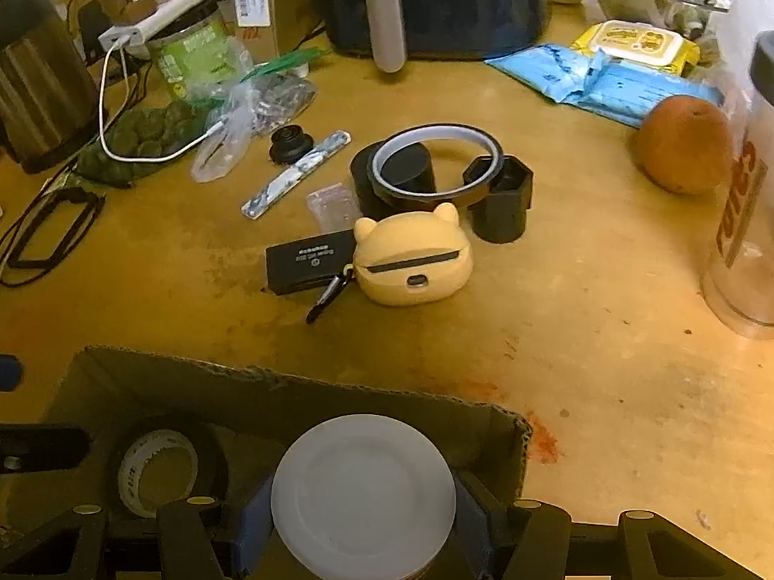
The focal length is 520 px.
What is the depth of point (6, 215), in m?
0.534
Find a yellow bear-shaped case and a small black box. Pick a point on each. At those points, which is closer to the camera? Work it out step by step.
Yellow bear-shaped case: pixel (410, 258), depth ≈ 29.0 cm
Small black box: pixel (299, 264), depth ≈ 33.7 cm
Depths: 29.0 < 33.7
Closer: yellow bear-shaped case
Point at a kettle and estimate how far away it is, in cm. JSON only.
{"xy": [7, 43], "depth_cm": 43.9}
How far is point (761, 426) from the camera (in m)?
0.231
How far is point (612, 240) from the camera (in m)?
0.323
